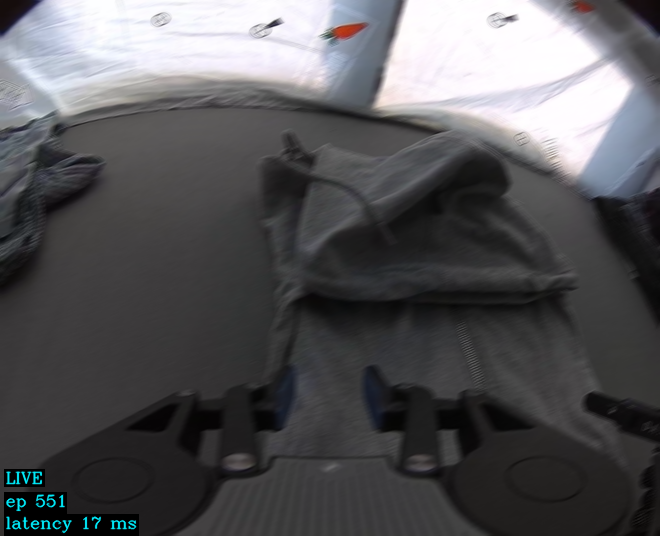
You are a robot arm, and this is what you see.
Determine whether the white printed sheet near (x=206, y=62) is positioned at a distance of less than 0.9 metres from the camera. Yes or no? yes
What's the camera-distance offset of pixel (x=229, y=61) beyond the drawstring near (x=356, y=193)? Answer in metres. 0.184
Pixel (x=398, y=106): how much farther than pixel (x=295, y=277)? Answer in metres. 0.241
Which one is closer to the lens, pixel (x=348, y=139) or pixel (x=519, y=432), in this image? pixel (x=519, y=432)
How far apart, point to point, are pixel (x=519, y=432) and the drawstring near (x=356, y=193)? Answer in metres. 0.200
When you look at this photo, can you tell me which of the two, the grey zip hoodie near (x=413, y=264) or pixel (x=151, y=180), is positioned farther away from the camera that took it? pixel (x=151, y=180)
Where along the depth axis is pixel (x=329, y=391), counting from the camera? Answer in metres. 0.206
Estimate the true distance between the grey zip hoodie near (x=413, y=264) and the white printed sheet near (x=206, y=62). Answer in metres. 0.522
